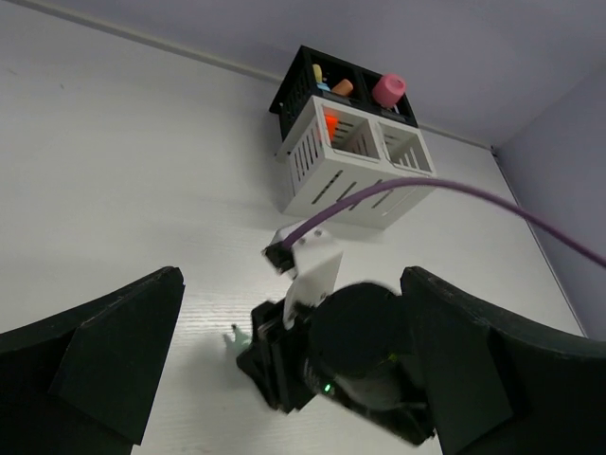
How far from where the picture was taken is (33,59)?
0.468m

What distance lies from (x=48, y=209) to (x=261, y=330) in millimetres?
273

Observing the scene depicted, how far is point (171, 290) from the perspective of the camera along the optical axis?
0.461ft

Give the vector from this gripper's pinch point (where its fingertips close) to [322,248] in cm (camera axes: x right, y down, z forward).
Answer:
(1.9, -0.4, 13.9)

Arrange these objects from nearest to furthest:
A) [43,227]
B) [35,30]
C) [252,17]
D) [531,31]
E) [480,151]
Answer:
[43,227] < [35,30] < [252,17] < [531,31] < [480,151]

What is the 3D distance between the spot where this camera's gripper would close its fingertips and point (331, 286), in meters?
0.162

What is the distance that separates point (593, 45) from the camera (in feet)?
2.469

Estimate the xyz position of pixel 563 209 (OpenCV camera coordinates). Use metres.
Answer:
(0.589, -0.054, 0.836)

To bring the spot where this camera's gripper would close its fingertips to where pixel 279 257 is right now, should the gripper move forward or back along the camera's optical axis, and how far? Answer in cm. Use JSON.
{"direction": "forward", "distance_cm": 12.5}

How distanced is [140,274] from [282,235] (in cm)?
19.9

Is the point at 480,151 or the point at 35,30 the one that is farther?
the point at 480,151

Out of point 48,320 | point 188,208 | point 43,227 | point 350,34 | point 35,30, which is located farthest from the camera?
point 350,34

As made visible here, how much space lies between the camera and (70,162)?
0.421 meters

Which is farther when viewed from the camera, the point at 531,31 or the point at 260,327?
the point at 531,31

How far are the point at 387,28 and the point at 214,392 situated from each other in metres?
0.649

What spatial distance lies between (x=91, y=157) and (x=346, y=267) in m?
0.354

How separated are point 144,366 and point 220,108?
0.523 meters

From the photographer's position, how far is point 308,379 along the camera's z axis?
0.917 feet

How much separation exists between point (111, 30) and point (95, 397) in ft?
2.085

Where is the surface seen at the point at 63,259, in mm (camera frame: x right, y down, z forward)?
(-242, 27, 368)

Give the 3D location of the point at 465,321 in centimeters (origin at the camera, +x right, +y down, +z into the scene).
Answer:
(4.0, 2.2, 9.2)

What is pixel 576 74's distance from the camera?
0.813 metres

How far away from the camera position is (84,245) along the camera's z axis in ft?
1.258

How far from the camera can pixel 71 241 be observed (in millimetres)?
380

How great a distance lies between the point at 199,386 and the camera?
36.7 centimetres

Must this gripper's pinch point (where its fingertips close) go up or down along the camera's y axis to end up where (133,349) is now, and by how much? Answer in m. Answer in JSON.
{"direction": "down", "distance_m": 0.019}

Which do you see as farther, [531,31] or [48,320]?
[531,31]
